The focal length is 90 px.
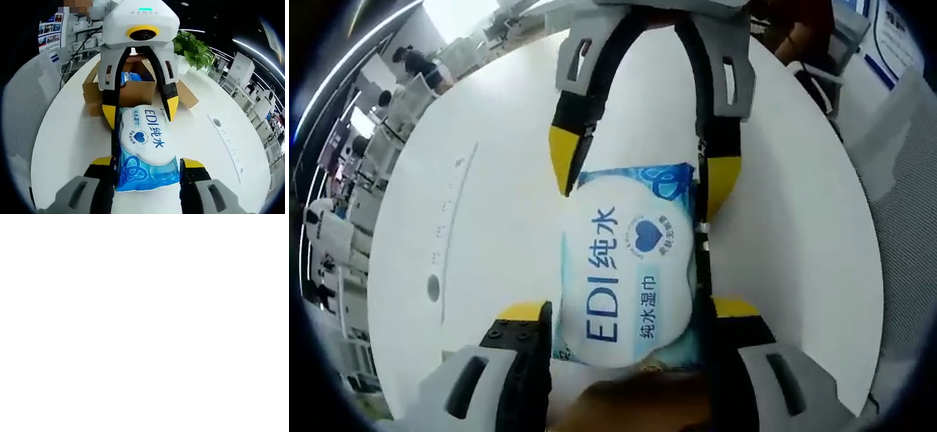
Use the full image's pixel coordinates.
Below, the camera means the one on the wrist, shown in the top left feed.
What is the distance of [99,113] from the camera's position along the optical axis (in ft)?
0.677

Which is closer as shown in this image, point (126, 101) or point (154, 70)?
point (154, 70)

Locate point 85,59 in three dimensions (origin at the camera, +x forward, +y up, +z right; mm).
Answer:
(1615, 1330, -1502)

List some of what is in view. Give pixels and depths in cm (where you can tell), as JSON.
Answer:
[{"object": "brown cardboard box", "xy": [129, 91], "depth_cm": 18.5}, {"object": "wipes", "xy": [144, 149], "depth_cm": 10.7}, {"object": "potted green plant", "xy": [193, 49], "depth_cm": 40.6}, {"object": "table", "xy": [67, 134]}]

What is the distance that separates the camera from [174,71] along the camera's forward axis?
0.120 meters

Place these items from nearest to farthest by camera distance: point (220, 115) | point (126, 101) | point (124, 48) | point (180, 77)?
1. point (124, 48)
2. point (126, 101)
3. point (220, 115)
4. point (180, 77)

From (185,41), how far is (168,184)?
64.1 cm

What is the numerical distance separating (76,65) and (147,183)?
2.263 metres

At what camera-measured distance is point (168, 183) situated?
106mm

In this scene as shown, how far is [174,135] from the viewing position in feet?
0.704

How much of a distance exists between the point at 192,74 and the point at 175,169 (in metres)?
0.776

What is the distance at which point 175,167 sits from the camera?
107mm

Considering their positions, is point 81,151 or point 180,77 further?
point 180,77

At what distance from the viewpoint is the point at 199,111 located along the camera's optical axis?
30.6cm

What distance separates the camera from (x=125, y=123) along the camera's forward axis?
0.427 feet

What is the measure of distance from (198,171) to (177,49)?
0.530 m

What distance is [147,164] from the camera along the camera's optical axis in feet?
0.326

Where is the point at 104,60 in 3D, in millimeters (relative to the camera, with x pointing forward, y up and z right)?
(98, 70, -55)
